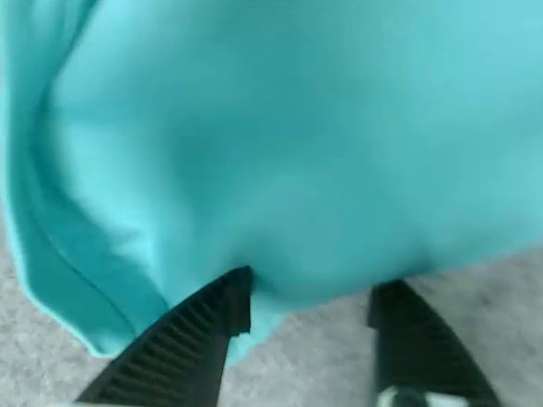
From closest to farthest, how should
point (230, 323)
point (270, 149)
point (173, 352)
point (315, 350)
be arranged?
1. point (173, 352)
2. point (230, 323)
3. point (270, 149)
4. point (315, 350)

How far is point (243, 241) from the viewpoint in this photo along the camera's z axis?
147mm

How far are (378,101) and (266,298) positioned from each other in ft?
0.258

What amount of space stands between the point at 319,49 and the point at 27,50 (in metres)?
0.097

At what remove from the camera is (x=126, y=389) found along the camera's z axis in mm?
82

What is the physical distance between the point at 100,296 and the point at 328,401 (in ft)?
0.338

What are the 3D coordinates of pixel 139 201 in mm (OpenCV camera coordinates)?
(-47, -1, 149)

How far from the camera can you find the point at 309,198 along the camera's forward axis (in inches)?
5.61

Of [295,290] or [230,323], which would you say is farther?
[295,290]

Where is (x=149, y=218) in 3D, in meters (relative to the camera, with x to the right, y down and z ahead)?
(-0.044, 0.005, 0.150)

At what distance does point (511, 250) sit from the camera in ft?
0.511

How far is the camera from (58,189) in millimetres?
155

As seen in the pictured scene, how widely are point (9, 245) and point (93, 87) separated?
81 millimetres

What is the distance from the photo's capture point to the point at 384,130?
0.444 ft

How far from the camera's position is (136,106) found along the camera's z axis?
143 millimetres

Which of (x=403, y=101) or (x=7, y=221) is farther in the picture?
(x=7, y=221)

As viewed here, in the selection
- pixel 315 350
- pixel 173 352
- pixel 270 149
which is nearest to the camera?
pixel 173 352

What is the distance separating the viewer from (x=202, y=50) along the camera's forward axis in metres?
0.137

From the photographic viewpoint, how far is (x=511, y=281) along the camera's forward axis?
6.30 inches

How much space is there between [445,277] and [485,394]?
8.6 centimetres

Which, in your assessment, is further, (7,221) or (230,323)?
(7,221)

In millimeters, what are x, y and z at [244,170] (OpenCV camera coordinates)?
(-9, -11, 143)

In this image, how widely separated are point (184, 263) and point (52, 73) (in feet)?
0.262
